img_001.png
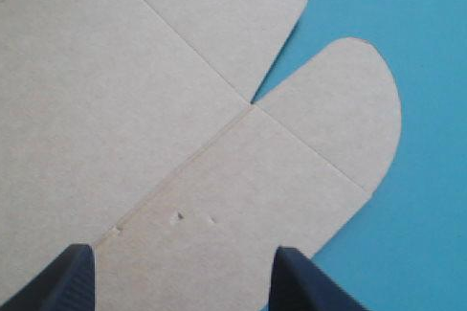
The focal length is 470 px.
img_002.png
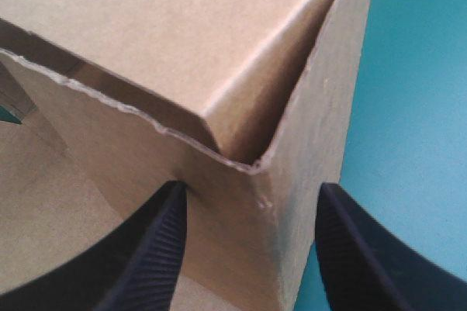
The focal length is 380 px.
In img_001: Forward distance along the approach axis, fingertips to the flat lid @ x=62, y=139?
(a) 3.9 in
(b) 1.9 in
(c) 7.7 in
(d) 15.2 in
c
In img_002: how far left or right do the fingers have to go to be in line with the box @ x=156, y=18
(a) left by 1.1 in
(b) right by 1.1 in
a
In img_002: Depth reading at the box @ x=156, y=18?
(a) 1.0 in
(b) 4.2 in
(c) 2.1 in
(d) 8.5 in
b
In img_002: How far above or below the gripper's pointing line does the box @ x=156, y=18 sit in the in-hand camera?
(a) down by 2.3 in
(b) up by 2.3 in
b
